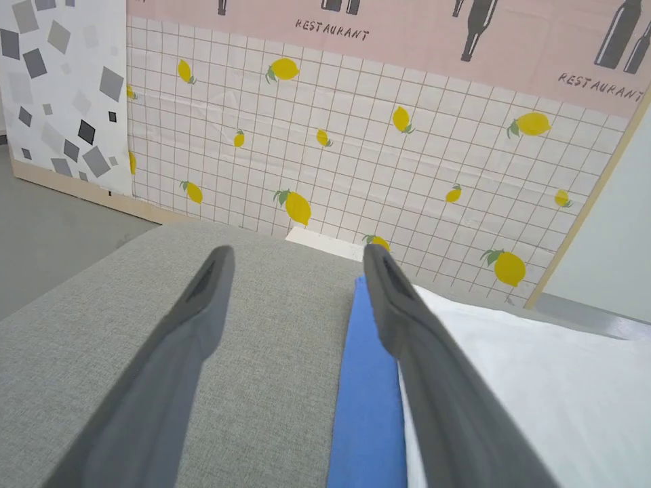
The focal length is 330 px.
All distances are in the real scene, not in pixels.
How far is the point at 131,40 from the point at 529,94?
40.89 inches

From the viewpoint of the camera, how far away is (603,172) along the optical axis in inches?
32.38

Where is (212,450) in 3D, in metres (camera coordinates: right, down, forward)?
(-0.072, 0.132, 0.207)

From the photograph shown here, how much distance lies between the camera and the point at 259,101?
880mm

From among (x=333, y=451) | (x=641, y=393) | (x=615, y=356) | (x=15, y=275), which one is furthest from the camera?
(x=15, y=275)

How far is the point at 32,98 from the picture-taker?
99.5cm

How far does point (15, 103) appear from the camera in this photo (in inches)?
40.06

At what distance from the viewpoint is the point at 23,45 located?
2.997 ft

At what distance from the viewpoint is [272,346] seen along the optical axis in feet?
0.976

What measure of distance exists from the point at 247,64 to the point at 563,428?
923mm

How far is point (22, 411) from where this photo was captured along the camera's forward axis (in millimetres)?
193

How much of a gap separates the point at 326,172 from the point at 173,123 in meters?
0.488

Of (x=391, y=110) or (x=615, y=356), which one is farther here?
(x=391, y=110)

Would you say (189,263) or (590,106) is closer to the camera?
(189,263)

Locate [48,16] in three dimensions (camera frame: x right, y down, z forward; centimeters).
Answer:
(-83.1, -69.0, 86.0)

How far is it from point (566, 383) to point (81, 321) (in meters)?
0.450

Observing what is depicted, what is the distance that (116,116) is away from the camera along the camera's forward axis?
96.8cm

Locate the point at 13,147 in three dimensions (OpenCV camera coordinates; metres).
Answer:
(-1.197, -0.371, 1.110)

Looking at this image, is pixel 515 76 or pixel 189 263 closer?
pixel 189 263

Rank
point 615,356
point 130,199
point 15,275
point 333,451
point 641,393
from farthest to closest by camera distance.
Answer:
point 130,199 → point 15,275 → point 615,356 → point 641,393 → point 333,451

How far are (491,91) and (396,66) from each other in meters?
0.222

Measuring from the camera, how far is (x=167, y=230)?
445 millimetres

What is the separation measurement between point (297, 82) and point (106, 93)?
0.615m
